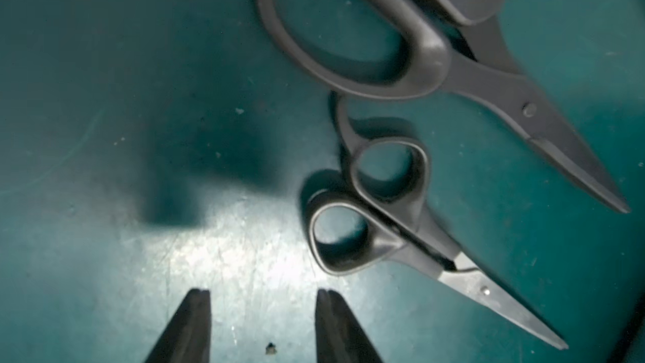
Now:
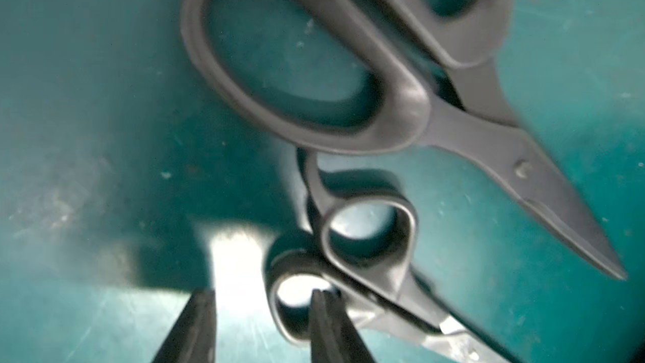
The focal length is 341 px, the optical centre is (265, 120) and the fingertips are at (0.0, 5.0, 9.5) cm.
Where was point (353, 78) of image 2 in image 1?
[386, 40]
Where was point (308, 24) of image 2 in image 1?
out of view
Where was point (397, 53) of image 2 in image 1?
[421, 15]
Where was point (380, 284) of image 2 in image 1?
[402, 217]
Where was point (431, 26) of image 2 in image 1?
out of view
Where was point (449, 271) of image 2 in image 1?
[466, 209]
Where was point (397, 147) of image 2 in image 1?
[424, 93]
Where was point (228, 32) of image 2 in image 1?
[292, 5]
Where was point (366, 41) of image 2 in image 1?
[396, 6]
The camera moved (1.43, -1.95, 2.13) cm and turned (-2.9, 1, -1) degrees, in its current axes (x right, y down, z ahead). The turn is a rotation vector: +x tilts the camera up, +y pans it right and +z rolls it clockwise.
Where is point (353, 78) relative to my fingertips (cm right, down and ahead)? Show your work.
Match in image 1: (386, 40)
Lens distortion: small
Without the rotation = (386, 40) rotated by (2.9, -1, 1) degrees = (382, 24)
Disparity in y = 24 - 78 = -54 px
Pixels from centre = 24 - 120 = -96 px
Depth = (focal length * move down - pixels from centre * move ahead) / disparity = (341 * (-1.95) - (-96) * 2.13) / (-54) = (-664.95 - (-204.48)) / (-54) = -460.47 / (-54) = 8.5 cm
Right of the camera = (x - centre x) * depth / focal length = (353 - 265) * 8.5 / 341 = 2.2 cm
Down from the camera = (y - centre y) * depth / focal length = (78 - 120) * 8.5 / 341 = -1.0 cm
Offset = (right, down, depth) - fingertips = (2.2, -1.0, 8.5) - (0.0, 5.0, 9.5) = (2.2, -6.0, -1.0) cm
Between the fingers? no
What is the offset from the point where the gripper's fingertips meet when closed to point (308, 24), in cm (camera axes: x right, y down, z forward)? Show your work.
Match in image 1: out of view, so can't triangulate
Depth by eye: about 8.1 cm
Right of the camera: about 1.0 cm
Down from the camera: about -2.1 cm
Offset = (right, down, depth) - fingertips = (1.0, -2.1, 8.1) - (0.0, 5.0, 9.5) = (1.0, -7.1, -1.4) cm
Between the fingers? no
